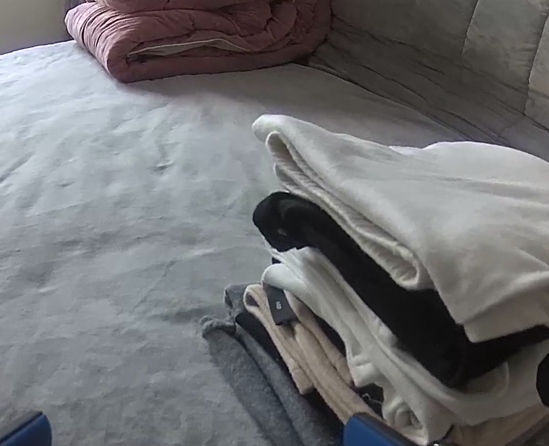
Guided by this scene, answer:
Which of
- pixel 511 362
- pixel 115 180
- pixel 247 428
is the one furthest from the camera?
pixel 115 180

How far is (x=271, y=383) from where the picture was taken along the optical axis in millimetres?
252

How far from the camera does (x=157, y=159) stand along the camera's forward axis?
0.517 m

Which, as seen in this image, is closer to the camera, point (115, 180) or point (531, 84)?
point (115, 180)

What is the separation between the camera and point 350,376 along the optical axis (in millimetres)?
206

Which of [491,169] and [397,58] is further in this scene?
[397,58]

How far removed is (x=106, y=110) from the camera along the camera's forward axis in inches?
26.40

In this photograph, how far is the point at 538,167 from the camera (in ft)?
0.804

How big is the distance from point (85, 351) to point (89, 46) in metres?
0.903

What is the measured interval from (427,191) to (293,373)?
122 millimetres

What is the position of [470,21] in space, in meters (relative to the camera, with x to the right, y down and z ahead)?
(0.337, -0.349, 0.665)

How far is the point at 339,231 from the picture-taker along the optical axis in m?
0.182

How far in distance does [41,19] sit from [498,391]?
2516mm

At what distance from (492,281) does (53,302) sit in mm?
289

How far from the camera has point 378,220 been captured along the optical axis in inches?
6.13

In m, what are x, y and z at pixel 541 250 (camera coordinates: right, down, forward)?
(0.101, 0.005, 0.151)

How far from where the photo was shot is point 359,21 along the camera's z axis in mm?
905

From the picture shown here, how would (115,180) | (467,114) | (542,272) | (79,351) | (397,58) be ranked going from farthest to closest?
(397,58) > (467,114) > (115,180) > (79,351) > (542,272)

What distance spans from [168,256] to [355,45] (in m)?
0.741

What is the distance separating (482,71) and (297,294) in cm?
61.6

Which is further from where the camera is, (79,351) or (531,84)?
(531,84)

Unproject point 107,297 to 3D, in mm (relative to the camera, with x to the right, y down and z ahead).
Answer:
(-121, 52, 313)

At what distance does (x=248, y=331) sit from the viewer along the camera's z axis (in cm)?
27.9
